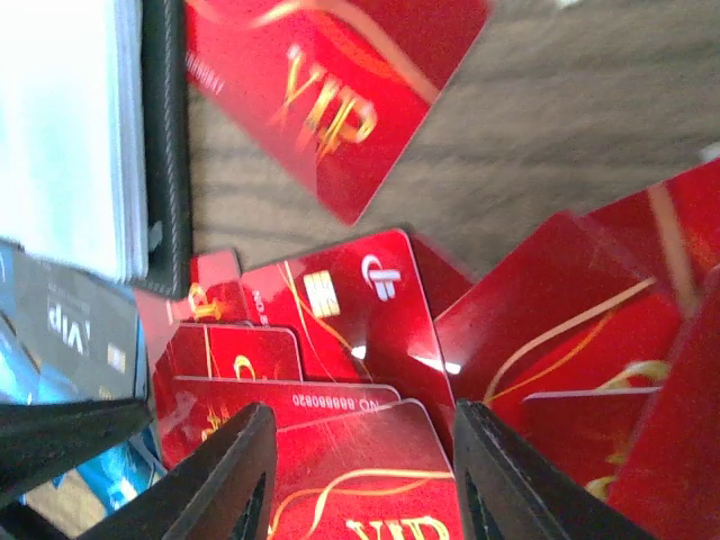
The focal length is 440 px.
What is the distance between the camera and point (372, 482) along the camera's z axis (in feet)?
0.365

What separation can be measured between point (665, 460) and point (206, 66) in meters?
0.137

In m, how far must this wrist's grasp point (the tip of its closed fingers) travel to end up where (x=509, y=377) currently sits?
0.032

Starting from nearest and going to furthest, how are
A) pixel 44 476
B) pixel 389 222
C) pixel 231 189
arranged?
pixel 389 222 < pixel 231 189 < pixel 44 476

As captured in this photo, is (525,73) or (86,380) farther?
(86,380)

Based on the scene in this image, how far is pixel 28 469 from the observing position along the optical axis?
0.150m

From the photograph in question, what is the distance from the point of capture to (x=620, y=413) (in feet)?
0.262

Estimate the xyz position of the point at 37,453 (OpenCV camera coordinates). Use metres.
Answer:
(-0.109, 0.063, 0.148)

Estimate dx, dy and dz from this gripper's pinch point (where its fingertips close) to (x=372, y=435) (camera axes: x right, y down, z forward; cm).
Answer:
(0.2, 0.7, 1.3)

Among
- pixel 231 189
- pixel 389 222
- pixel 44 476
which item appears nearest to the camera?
pixel 389 222

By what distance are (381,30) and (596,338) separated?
0.074m

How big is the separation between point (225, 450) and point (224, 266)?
0.068 metres

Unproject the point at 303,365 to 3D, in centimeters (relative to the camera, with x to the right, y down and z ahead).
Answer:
(-1.5, 2.5, 11.7)

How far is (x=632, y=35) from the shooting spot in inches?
2.76

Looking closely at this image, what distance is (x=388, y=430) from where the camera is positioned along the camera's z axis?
106 millimetres

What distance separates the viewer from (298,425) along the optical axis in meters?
0.121

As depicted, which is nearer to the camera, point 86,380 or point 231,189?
point 231,189

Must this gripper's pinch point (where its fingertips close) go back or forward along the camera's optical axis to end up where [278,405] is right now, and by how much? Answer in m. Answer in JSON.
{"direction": "forward", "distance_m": 0.029}

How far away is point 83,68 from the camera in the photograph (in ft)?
0.408

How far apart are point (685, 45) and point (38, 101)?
16.9 centimetres

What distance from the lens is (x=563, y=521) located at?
53mm

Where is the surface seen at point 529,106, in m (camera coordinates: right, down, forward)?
(0.031, -0.030, 0.080)

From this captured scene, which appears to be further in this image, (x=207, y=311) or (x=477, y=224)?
(x=207, y=311)

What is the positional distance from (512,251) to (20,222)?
168 mm

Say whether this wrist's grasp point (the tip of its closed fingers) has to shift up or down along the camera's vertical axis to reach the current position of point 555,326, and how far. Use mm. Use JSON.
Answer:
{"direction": "up", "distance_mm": 24}

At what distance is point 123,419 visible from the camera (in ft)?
0.514

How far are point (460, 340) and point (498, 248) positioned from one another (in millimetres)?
21
